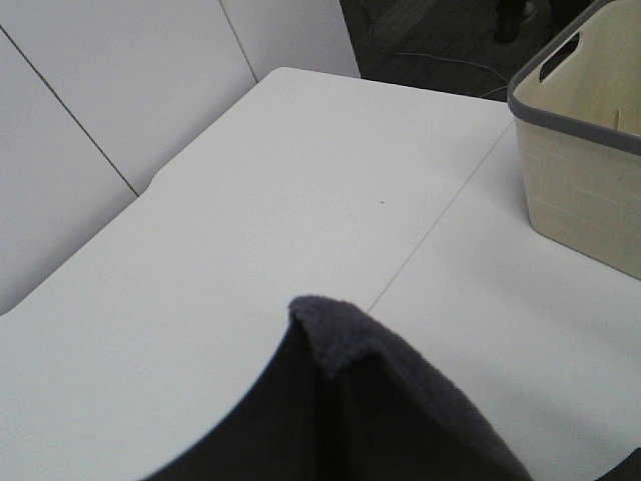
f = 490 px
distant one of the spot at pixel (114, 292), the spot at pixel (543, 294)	the spot at pixel (114, 292)
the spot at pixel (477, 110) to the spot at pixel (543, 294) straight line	36.2 cm
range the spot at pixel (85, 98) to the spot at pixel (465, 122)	63.6 cm
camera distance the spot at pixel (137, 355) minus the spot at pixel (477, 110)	-11.2 cm
